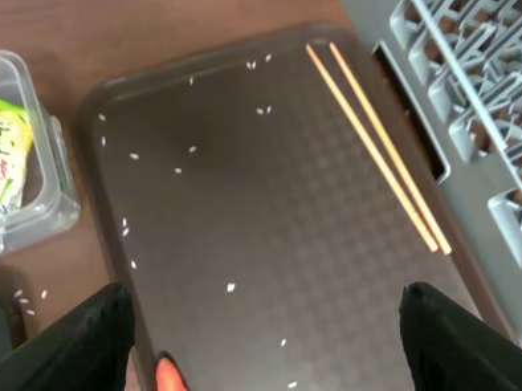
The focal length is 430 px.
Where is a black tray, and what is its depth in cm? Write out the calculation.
Pixel: (276, 219)
Edge pixels: (117, 277), (393, 195)
Span in pixels = sqrt((393 - 117)^2 + (277 - 195)^2) = 288 px
True span: about 25.6 cm
Distance from the camera = focal length * true span / span in pixels = 430 * 25.6 / 288 = 38.2 cm
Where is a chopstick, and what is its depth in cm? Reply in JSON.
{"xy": [391, 179], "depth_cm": 40.9}
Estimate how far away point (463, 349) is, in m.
0.068
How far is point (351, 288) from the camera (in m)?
0.374
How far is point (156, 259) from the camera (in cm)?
36.7
